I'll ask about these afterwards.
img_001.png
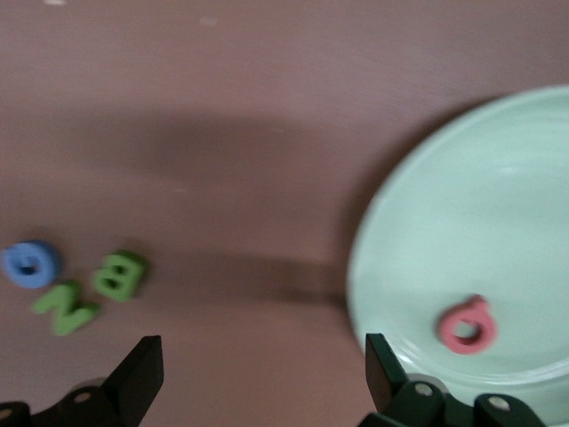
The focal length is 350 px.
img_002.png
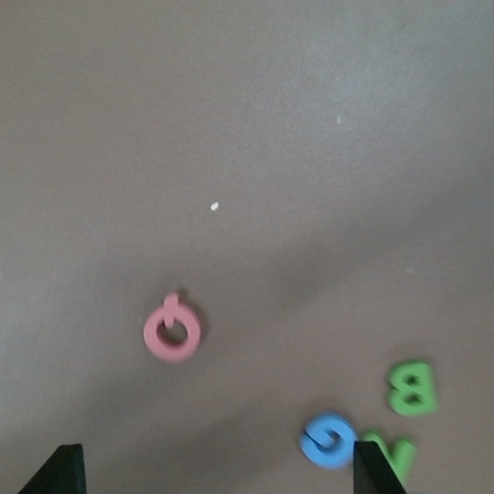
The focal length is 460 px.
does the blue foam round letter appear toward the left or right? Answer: right
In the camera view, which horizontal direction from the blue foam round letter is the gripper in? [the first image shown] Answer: right
